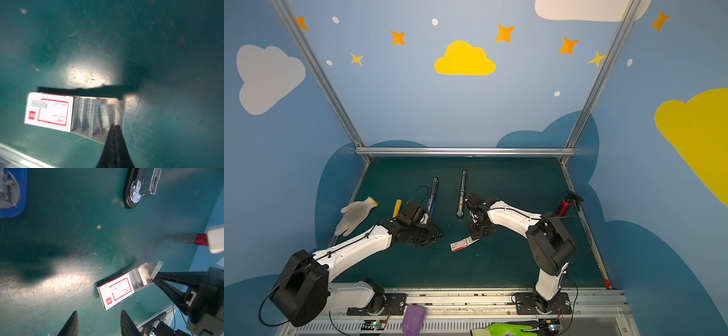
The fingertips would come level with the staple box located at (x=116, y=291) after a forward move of 0.069 meters.
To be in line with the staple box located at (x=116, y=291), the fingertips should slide 0.033 meters right.
